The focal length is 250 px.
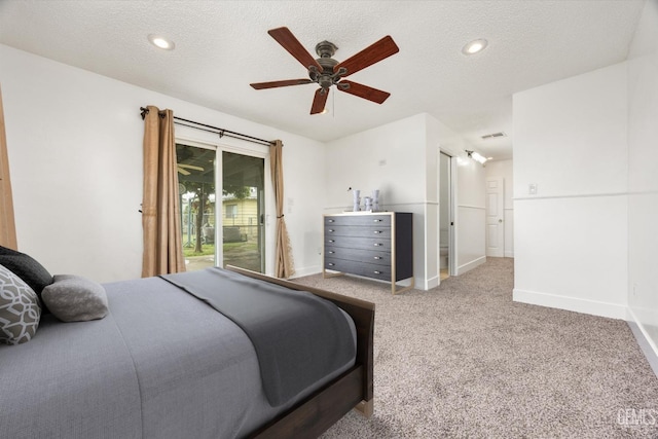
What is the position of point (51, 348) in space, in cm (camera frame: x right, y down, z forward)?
(-91, 42, 83)

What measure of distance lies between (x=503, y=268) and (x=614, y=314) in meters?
2.52

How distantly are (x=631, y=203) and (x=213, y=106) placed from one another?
4.72 meters

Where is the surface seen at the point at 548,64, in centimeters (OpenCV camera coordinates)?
(218, -154, 252)

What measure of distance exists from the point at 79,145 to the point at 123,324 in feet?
8.51

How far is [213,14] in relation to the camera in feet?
6.27

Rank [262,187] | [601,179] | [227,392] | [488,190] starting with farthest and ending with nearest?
[488,190] > [262,187] > [601,179] > [227,392]

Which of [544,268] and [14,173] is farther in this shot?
[544,268]

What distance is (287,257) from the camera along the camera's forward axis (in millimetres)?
4215

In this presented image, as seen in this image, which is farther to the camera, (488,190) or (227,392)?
(488,190)

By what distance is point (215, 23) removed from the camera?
6.52ft

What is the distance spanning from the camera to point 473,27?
6.63 feet

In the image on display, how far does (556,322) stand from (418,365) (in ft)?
5.56

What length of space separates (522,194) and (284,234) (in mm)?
3341

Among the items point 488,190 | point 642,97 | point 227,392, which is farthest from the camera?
point 488,190

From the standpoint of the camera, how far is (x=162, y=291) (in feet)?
5.13

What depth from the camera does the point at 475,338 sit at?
2.13m

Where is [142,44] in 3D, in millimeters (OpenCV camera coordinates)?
(-1645, -1541, 2234)

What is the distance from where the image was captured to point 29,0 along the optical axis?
178 centimetres

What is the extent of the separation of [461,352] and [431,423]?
2.66 ft

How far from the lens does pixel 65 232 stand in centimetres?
251

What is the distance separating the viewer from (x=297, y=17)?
75.9 inches
